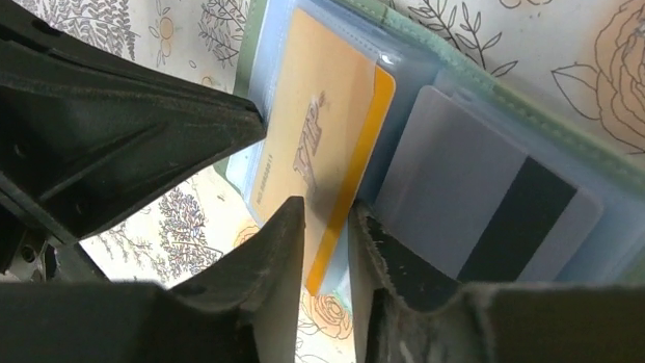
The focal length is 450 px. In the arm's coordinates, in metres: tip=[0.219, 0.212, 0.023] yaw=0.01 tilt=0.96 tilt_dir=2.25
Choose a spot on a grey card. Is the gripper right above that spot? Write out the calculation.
Grey card: at (464, 178)
Going straight down, the gripper lands at: (324, 207)
Offset right in the image: about 0.047 m
Offset up in the image: about 0.017 m
Image right, in the arm's axes = (cos(yaw), sin(yaw)) = (cos(0.01), sin(0.01)) = (1.000, 0.010)
Image up, in the arm's axes = (-sin(yaw), cos(yaw)) = (-0.010, 1.000)
Move = offset right * image right + offset up * image up = 0.047 * (1.000, 0.010) + 0.017 * (-0.010, 1.000) = (0.047, 0.017) m
New position = tip + move = (0.219, 0.212) + (0.047, 0.017) = (0.266, 0.229) m
Distance to move = sqrt(0.047^2 + 0.017^2) = 0.050 m
Lined up (within 0.02 m)? 0.050 >= 0.02, so no
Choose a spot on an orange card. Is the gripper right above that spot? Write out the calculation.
Orange card: at (319, 126)
Going straight down, the gripper lands at: (324, 207)
Offset right in the image: about -0.001 m
Offset up in the image: about 0.027 m
Image right, in the arm's axes = (cos(yaw), sin(yaw)) = (cos(0.01), sin(0.01)) = (1.000, 0.010)
Image up, in the arm's axes = (-sin(yaw), cos(yaw)) = (-0.010, 1.000)
Move = offset right * image right + offset up * image up = -0.001 * (1.000, 0.010) + 0.027 * (-0.010, 1.000) = (-0.001, 0.027) m
New position = tip + move = (0.219, 0.212) + (-0.001, 0.027) = (0.218, 0.239) m
Distance to move = sqrt((-0.001)^2 + 0.027^2) = 0.027 m
Lined up (within 0.02 m)? 0.027 >= 0.02, so no
